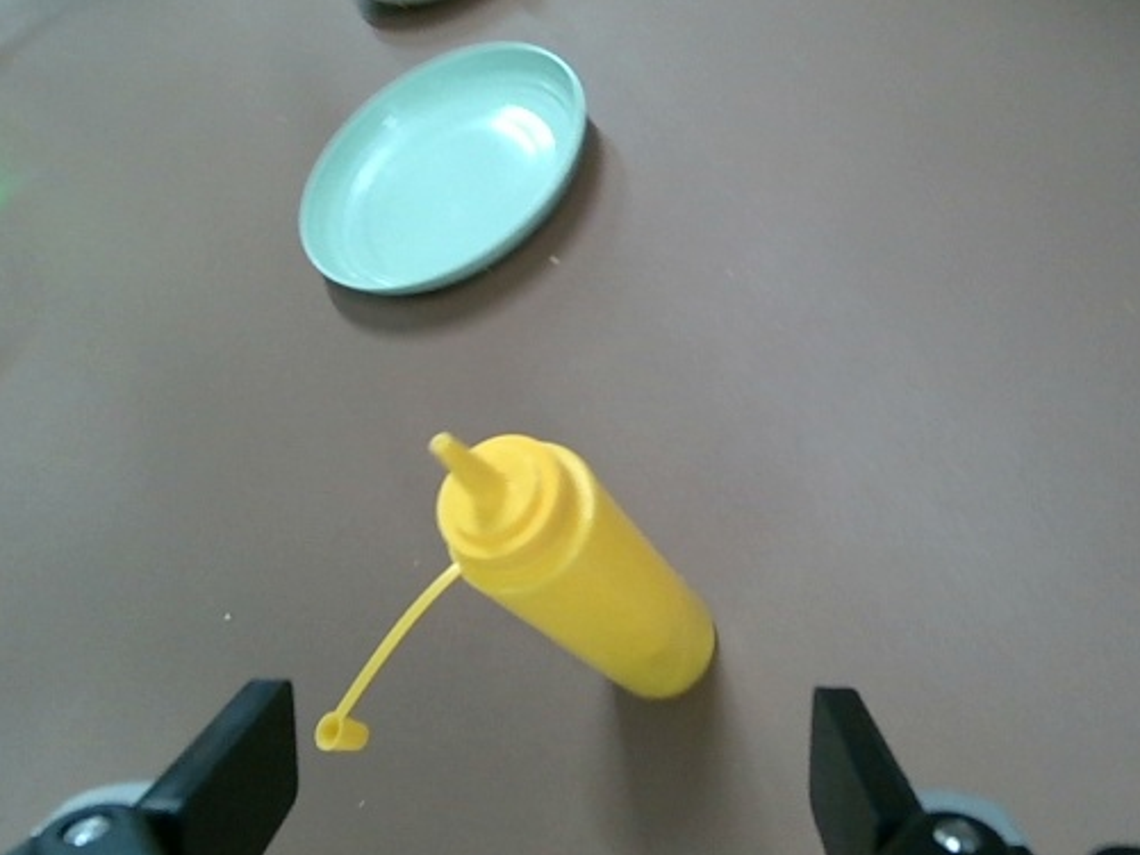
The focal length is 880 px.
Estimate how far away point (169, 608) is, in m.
0.469
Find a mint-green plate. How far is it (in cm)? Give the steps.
Position in the image: (444, 171)
Edges: (334, 280), (558, 57)
Apparent span = √((558 − 334)² + (280 − 57)²) = 316 px
Real span ≈ 19.7 cm
Distance = focal length × real span / apparent span = 880 × 19.7 / 316 = 54.9 cm
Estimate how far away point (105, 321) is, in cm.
63.2
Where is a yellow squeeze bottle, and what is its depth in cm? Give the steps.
Position in the image: (535, 535)
Edges: (508, 608), (623, 512)
Apparent span = √((623 − 508)² + (608 − 512)²) = 150 px
Real span ≈ 4.4 cm
Distance = focal length × real span / apparent span = 880 × 4.4 / 150 = 25.8 cm
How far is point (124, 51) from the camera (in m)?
0.866
